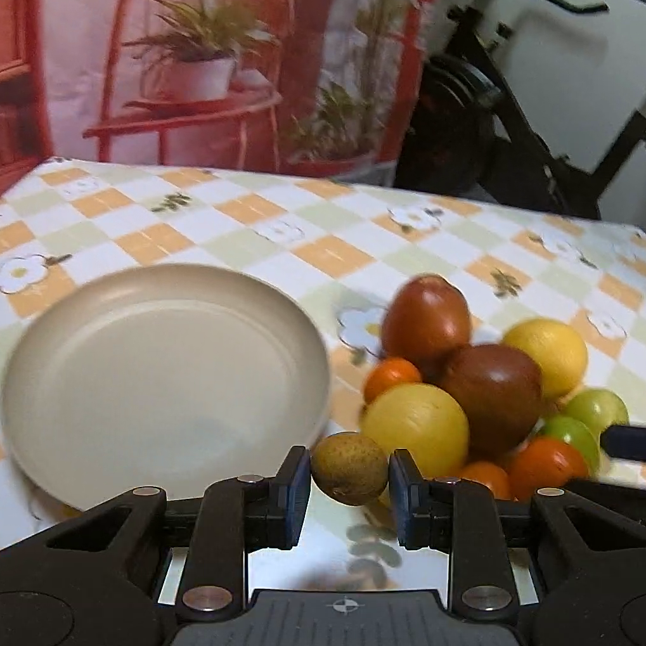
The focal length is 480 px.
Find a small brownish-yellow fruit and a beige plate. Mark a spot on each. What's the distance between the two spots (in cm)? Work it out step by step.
Small brownish-yellow fruit: at (347, 463), depth ≈ 14.4 cm
Beige plate: at (174, 377), depth ≈ 27.3 cm
Offset in the image plane ≈ 10.5 cm
Depth offset = 27.3 - 14.4 = 12.9 cm
Straight-line distance = √(offset in the image plane² + depth offset²) = √(10.5² + 12.9²) = 16.6 cm
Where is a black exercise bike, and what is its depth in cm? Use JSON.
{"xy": [452, 151], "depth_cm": 136.5}
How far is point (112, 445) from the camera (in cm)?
23.0
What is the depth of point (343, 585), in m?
0.20
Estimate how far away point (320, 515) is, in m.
0.23
